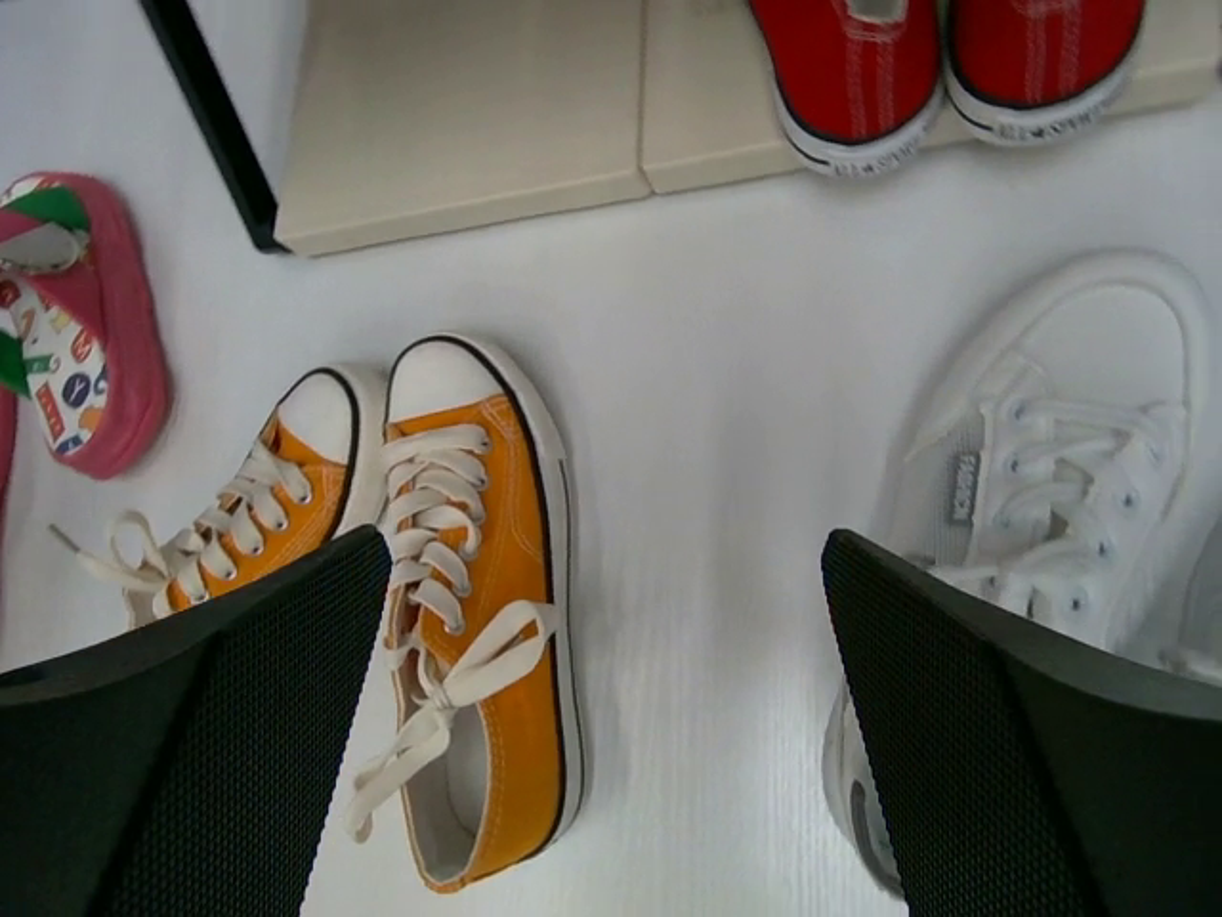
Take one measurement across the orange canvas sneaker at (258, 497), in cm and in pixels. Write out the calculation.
Actual size ≈ 14.0 cm
Opposite edges: (120, 583), (380, 423)
Size in the image = √((380 - 120)² + (583 - 423)²) = 305 px
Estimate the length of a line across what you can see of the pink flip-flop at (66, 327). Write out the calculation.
Actual size ≈ 9.2 cm
Opposite edges: (18, 339), (152, 306)
Size in the image = √((152 - 18)² + (339 - 306)²) = 138 px
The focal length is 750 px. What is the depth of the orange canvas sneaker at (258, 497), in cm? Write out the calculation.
Distance = focal length · actual size / size in the image = 750 · 14.0 / 305 = 34.4 cm
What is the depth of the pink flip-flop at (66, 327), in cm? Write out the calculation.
Distance = focal length · actual size / size in the image = 750 · 9.2 / 138 = 50.0 cm
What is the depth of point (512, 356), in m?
0.39
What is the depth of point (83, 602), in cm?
48.5
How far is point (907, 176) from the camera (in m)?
0.33
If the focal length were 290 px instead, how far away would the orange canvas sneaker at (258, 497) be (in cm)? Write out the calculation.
Distance = focal length · actual size / size in the image = 290 · 14.0 / 305 = 13.3 cm
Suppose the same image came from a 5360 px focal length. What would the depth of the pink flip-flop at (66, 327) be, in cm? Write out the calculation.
Distance = focal length · actual size / size in the image = 5360 · 9.2 / 138 = 357.3 cm
